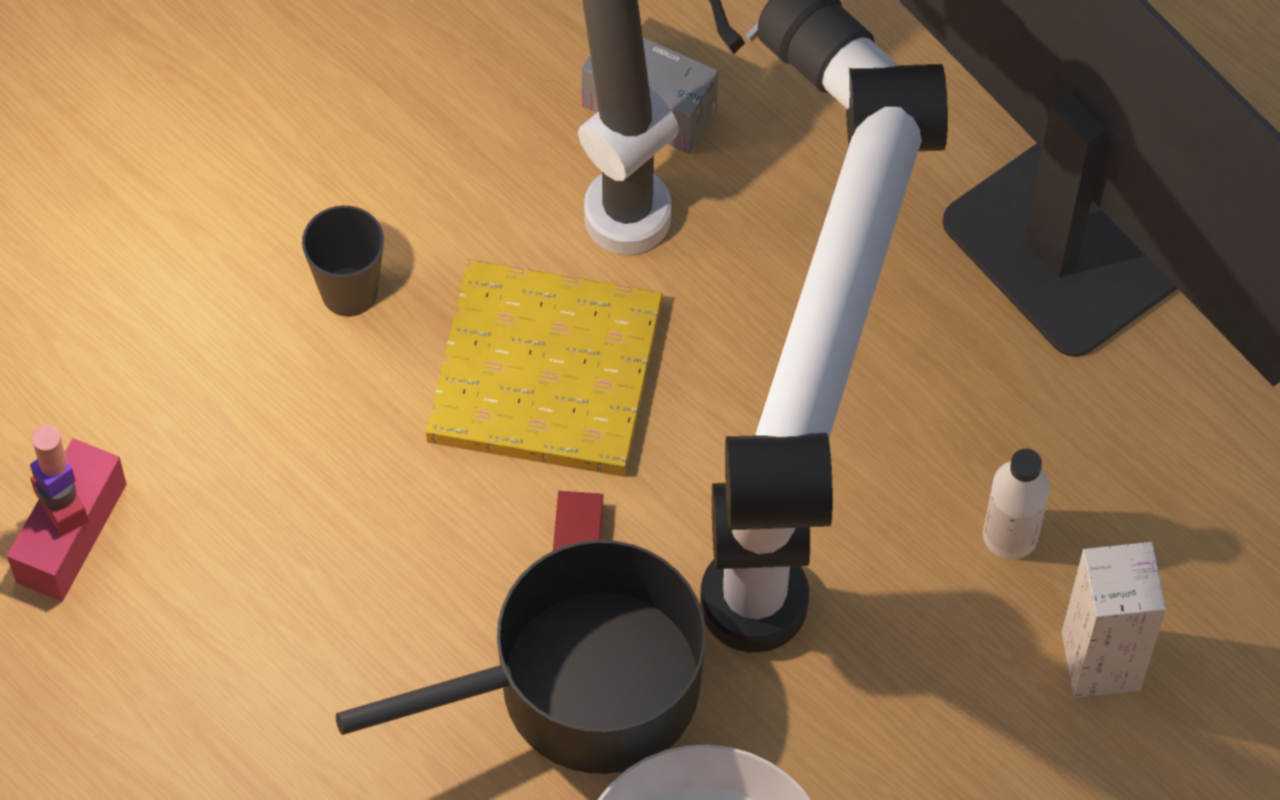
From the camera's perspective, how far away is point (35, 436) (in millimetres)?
3657

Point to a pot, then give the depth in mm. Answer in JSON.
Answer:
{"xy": [584, 659], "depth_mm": 3779}

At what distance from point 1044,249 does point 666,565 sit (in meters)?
0.563

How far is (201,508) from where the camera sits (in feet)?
12.648

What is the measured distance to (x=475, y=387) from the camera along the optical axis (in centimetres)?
389.3

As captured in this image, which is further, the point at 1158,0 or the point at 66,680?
the point at 1158,0

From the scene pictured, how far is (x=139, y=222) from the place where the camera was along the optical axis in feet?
13.140

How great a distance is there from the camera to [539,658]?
3779mm

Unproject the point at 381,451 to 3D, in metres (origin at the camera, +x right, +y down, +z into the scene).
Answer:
(-0.261, 0.052, 3.886)

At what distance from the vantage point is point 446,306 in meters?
3.962

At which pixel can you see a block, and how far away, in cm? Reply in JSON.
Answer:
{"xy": [67, 553], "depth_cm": 376.4}

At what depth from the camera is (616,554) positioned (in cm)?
373.5

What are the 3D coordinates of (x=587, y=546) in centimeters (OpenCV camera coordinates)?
(-5.1, 14.2, 371.9)

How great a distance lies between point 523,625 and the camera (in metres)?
3.785

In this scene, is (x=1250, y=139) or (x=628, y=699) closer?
(x=1250, y=139)

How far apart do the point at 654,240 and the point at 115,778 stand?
78.9 centimetres

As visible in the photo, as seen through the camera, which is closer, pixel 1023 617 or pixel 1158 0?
pixel 1023 617

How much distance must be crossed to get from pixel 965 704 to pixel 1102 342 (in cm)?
42.9

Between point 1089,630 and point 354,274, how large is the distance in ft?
2.690
